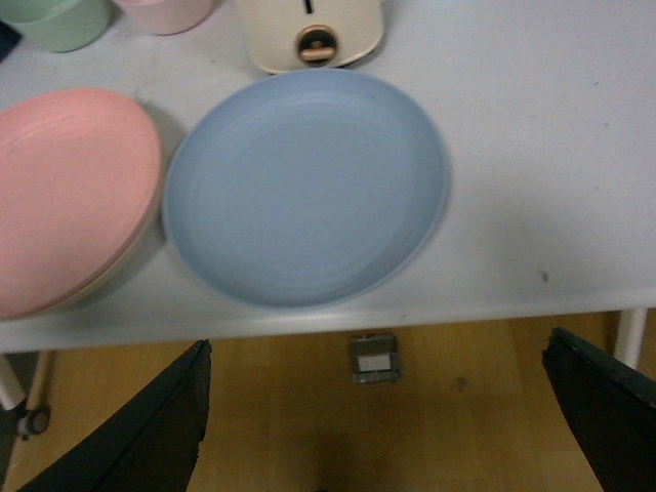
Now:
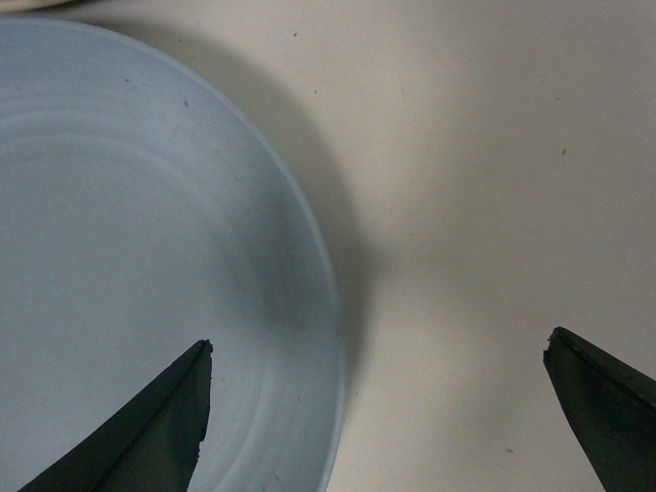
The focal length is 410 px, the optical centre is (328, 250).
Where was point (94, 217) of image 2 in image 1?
[326, 145]
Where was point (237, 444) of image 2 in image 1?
[392, 228]
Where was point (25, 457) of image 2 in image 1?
[289, 238]
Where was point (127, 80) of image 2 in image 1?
[349, 92]
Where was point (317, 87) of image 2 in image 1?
[423, 100]
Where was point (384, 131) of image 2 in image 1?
[453, 114]
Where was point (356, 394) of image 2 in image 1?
[448, 211]
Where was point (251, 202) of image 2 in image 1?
[399, 132]
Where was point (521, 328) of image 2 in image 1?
[524, 183]
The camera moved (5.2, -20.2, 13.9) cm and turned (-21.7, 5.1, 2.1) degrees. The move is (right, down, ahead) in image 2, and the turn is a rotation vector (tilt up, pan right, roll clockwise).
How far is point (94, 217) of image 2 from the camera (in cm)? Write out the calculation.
Match in image 1: (326, 145)
Lens distortion: small
Without the rotation = (326, 145) rotated by (21.7, -5.1, -2.1) degrees = (277, -49)
Parallax in y = -49 − 217 = -266 px
Pixels from centre = -49 − 250 = -299 px
Depth = (focal length × move down − pixels from centre × move ahead) / parallax = (410 × (-20.2) − (-299) × 13.9) / (-266) = (-8282 − (-4156.1)) / (-266) = -4125.9 / (-266) = 15.5 cm
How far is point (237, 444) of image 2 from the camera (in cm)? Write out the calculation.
Match in image 1: (392, 228)
Lens distortion: small
Without the rotation = (392, 228) rotated by (21.7, -5.1, -2.1) degrees = (355, 60)
Parallax in y = 60 − 444 = -384 px
Pixels from centre = 60 − 250 = -190 px
Depth = (focal length × move down − pixels from centre × move ahead) / parallax = (410 × (-20.2) − (-190) × 13.9) / (-384) = (-8282 − (-2641)) / (-384) = -5641 / (-384) = 14.7 cm
